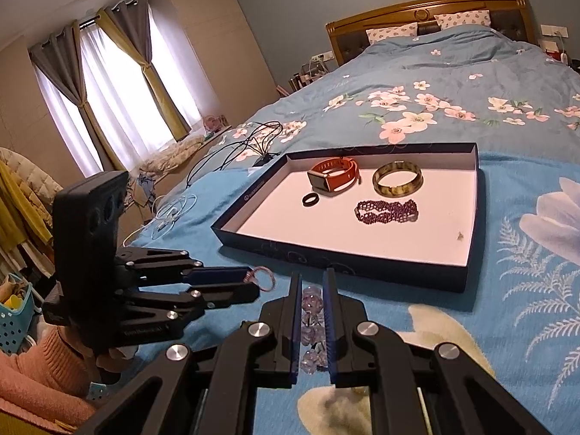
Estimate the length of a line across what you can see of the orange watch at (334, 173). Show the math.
True size: about 6.8 cm
Edges: (310, 183), (357, 165)
Size in the image = sqrt((357 - 310)^2 + (183 - 165)^2) = 50 px
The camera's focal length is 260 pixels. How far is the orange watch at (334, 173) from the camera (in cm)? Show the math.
Distance = focal length * true size / size in the image = 260 * 6.8 / 50 = 35.4 cm
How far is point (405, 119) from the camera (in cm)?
56.5
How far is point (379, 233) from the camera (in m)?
0.254
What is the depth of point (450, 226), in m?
0.224
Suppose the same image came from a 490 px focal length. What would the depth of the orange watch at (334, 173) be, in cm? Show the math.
Distance = focal length * true size / size in the image = 490 * 6.8 / 50 = 66.6 cm
